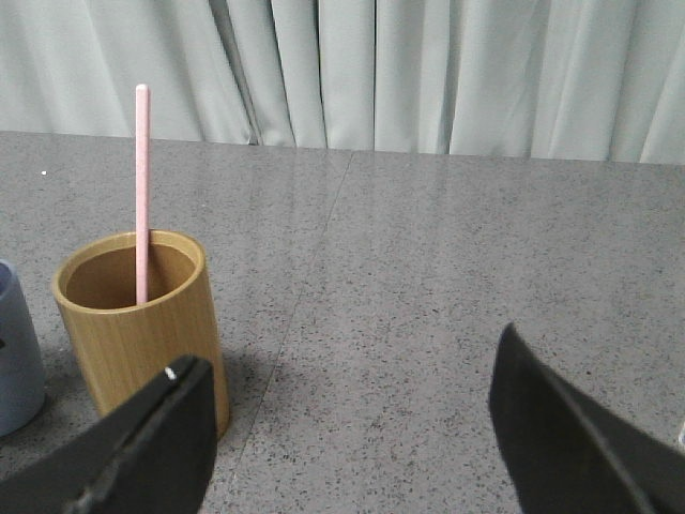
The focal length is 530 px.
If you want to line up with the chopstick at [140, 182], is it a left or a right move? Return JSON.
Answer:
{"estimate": "left"}
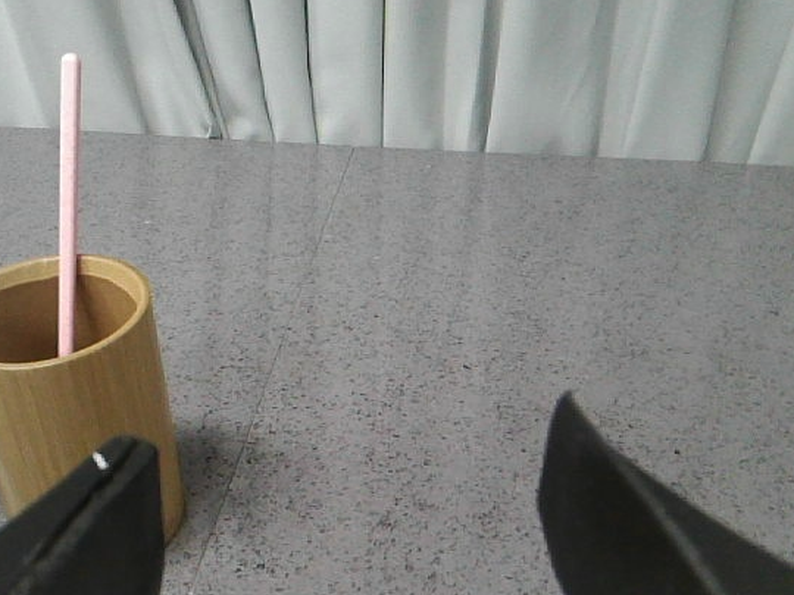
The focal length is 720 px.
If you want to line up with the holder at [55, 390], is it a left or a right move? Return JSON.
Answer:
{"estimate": "left"}
